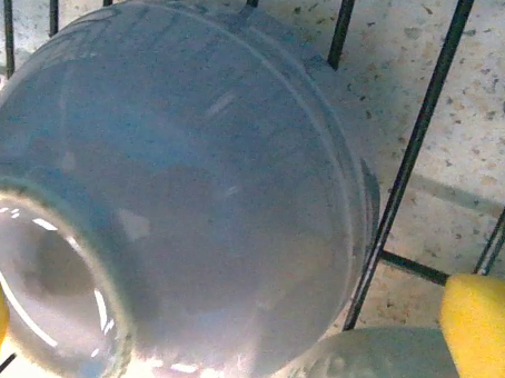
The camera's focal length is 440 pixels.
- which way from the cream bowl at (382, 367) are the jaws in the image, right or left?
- left
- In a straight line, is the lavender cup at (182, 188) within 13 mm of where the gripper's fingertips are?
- no
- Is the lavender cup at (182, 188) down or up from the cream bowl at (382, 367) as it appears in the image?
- up
